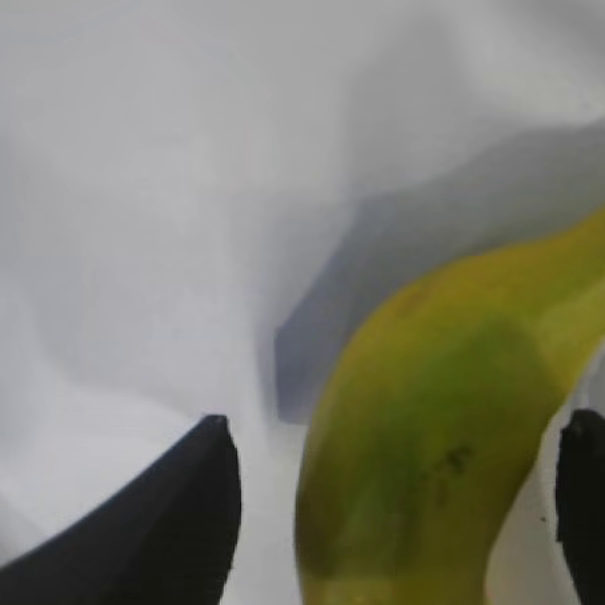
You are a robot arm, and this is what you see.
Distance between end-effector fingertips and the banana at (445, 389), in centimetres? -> 3.0
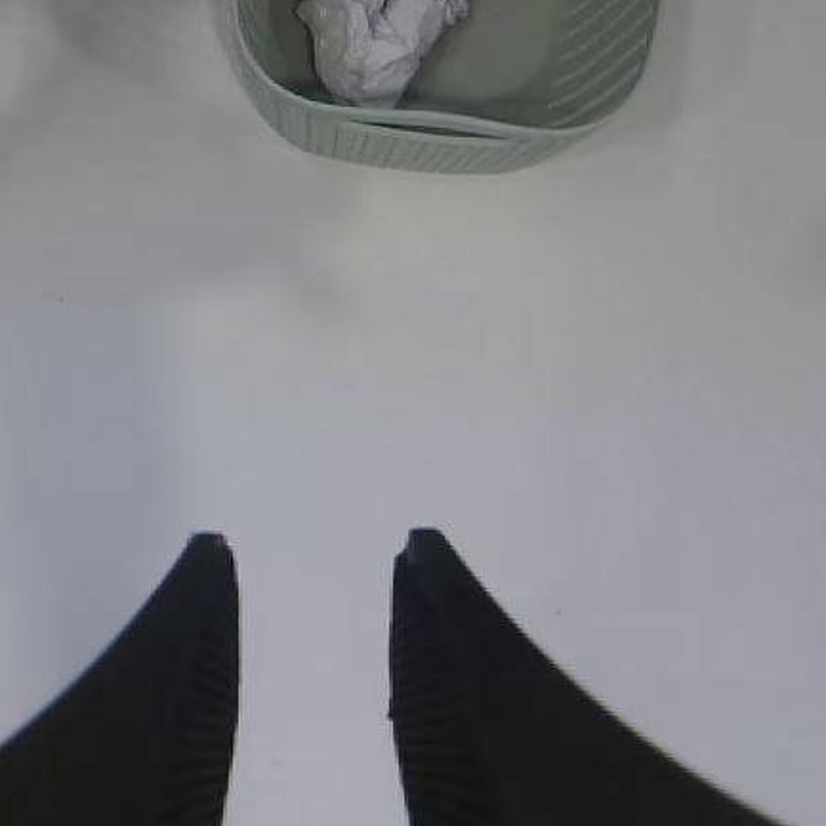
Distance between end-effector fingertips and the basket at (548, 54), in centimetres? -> 34.9
